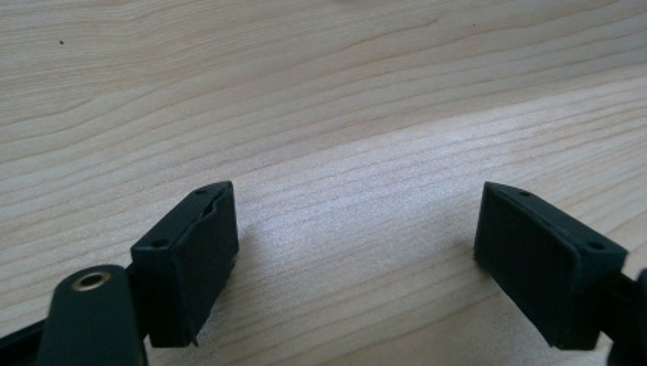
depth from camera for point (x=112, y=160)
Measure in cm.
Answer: Around 12.0 centimeters
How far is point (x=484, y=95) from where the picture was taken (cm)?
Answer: Around 13.5 centimeters
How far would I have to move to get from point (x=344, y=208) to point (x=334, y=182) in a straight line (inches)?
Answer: Around 0.4 inches
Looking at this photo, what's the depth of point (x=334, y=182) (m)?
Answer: Around 0.116 meters
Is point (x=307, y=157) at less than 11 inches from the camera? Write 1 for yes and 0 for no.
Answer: 1
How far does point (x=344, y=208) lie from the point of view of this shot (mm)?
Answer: Around 111 millimeters
